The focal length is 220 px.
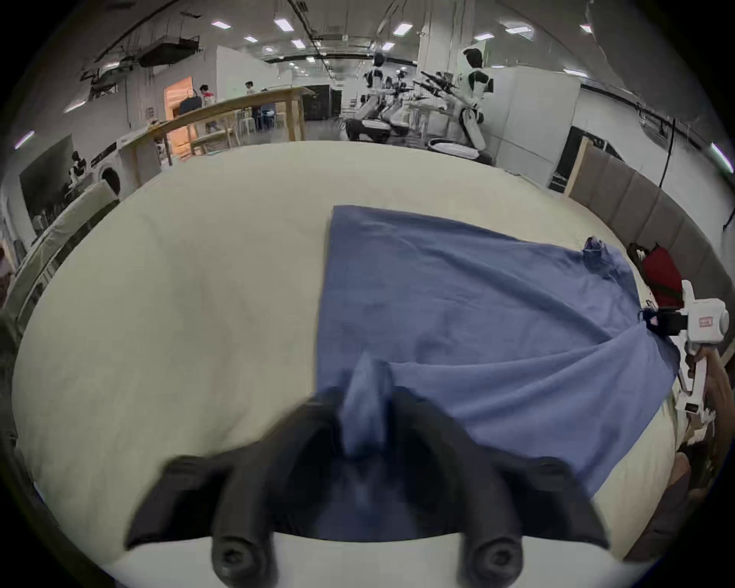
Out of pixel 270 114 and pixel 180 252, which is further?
pixel 270 114

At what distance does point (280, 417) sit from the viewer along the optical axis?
0.334ft

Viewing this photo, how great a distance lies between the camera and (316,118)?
18.361ft

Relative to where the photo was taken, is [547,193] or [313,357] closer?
[313,357]

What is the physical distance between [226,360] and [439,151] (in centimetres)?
246.9

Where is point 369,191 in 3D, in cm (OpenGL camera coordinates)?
(0.4, 16.2, -31.8)

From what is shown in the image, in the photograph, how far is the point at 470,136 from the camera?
1766 millimetres

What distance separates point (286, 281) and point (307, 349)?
0.07m

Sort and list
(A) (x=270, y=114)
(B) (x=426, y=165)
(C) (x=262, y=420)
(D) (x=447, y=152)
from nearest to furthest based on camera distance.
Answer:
(C) (x=262, y=420)
(B) (x=426, y=165)
(D) (x=447, y=152)
(A) (x=270, y=114)

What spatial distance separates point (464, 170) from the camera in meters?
0.55

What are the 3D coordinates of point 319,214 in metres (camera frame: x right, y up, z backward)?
(-0.060, 0.100, -0.255)

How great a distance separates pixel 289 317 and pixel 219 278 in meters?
0.09

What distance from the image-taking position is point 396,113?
3.41 meters

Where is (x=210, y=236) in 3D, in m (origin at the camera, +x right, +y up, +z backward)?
(-0.191, 0.071, -0.214)

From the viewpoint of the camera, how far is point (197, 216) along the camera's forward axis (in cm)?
25.0

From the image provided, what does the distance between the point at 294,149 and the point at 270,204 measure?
444 mm

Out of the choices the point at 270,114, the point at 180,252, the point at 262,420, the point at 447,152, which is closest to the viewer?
the point at 262,420

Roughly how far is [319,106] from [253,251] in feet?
26.79

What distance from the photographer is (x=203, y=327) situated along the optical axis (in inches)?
5.26

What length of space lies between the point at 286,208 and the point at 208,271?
137 millimetres

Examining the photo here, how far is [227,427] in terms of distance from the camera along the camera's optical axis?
92mm

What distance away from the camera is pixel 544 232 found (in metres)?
0.32
